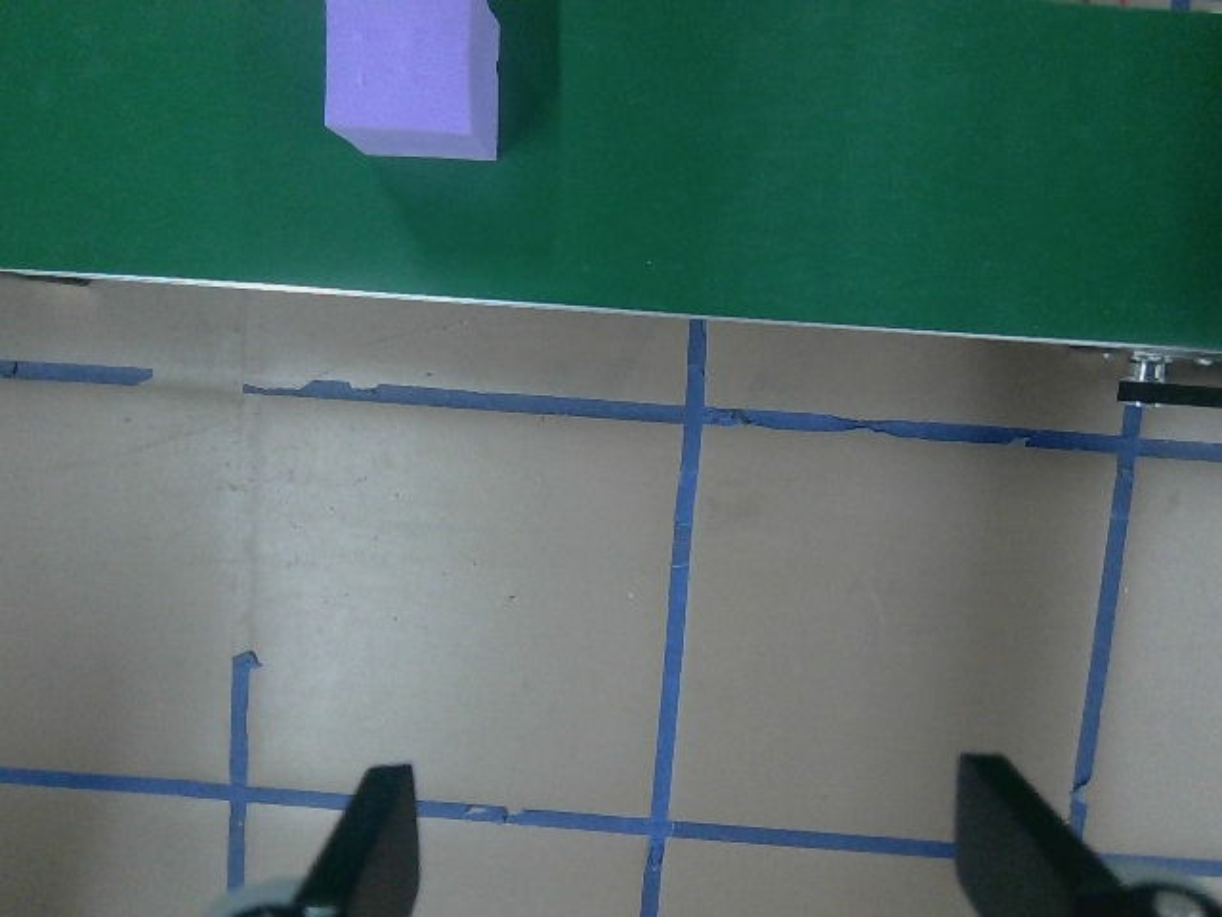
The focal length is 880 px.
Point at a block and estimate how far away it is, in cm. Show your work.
Pixel: (415, 75)
Edge pixels: (325, 81), (497, 81)
Size in the image = 497 - 325 = 172 px
Physical size ≈ 7.3 cm
Depth = focal length · physical size / size in the image = 880 · 7.3 / 172 = 37.3 cm
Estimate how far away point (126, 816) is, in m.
0.529
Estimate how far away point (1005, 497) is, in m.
0.494
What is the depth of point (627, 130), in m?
0.404
